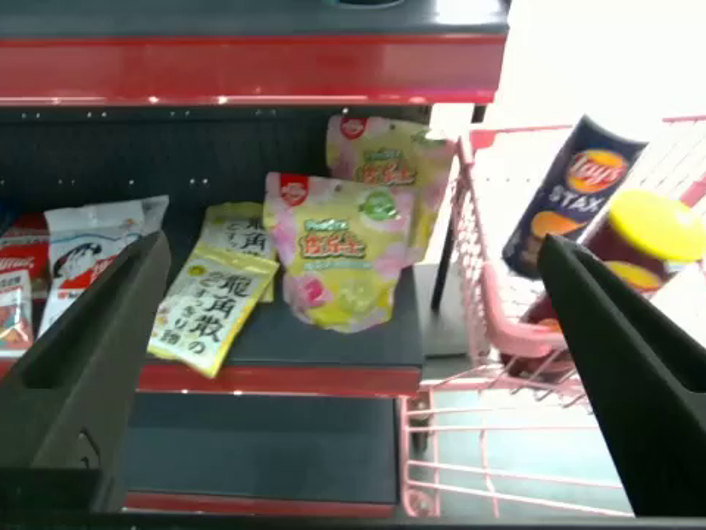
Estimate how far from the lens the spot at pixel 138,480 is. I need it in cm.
Roughly 89 centimetres.
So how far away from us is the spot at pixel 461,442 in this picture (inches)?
It's about 42 inches away.
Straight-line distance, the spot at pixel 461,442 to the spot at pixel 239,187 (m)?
It's about 0.71 metres.
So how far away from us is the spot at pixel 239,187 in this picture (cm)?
Approximately 77 centimetres.
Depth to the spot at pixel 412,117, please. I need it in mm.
663 millimetres from the camera.
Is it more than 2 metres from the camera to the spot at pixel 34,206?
Nope
